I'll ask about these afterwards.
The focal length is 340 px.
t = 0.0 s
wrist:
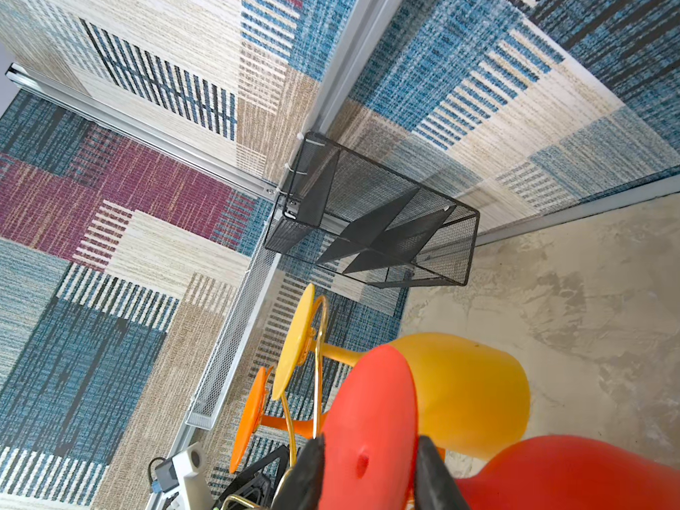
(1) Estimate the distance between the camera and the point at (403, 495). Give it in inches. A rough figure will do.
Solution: 3
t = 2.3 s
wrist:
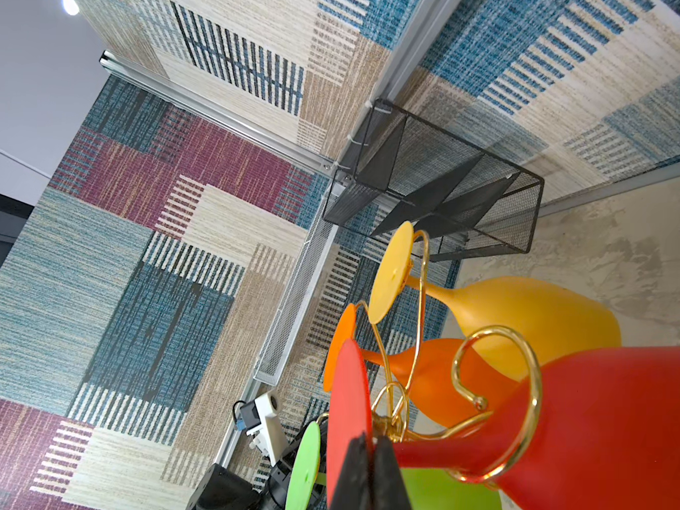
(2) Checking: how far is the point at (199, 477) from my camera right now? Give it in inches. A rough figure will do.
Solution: 30
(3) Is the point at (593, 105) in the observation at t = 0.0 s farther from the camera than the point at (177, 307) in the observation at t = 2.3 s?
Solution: Nope
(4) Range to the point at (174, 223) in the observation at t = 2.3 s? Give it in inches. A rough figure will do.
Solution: 32
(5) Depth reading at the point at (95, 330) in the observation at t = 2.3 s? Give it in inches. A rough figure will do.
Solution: 30
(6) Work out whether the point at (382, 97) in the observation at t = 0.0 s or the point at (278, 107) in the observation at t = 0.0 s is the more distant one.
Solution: point at (278, 107) in the observation at t = 0.0 s
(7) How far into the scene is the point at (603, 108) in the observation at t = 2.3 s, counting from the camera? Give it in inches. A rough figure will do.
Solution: 16
